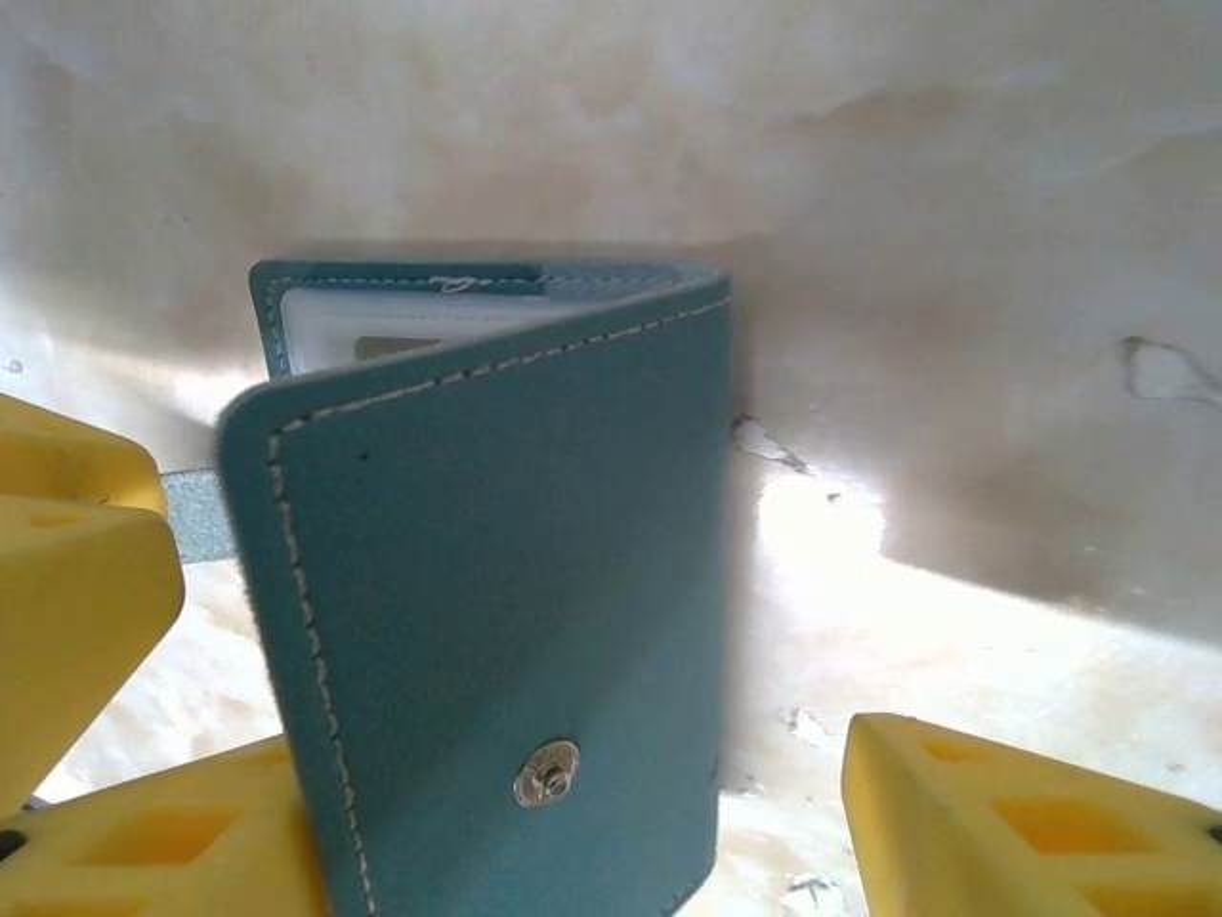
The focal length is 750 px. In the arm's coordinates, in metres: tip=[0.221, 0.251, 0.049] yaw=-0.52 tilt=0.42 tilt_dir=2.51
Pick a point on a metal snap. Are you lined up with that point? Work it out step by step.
Metal snap: at (547, 774)
Where the gripper would land: (650, 691)
Error right in the picture ~ -0.007 m
Error up in the picture ~ -0.003 m
Picture right, in the arm's axes = (cos(yaw), sin(yaw)) = (cos(-0.52), sin(-0.52)) = (0.868, -0.497)
Picture up, in the arm's axes = (-sin(yaw), cos(yaw)) = (0.497, 0.868)
Move = error right * picture right + error up * picture up = -0.007 * (0.868, -0.497) + (-0.003) * (0.497, 0.868) = (-0.008, 0.001) m
New position = tip + move = (0.221, 0.251) + (-0.008, 0.001) = (0.213, 0.252) m
Length of the move = sqrt((-0.008)**2 + 0.001**2) = 0.008 m
Lined up (within 0.02 m)? 0.008 < 0.02, so yes
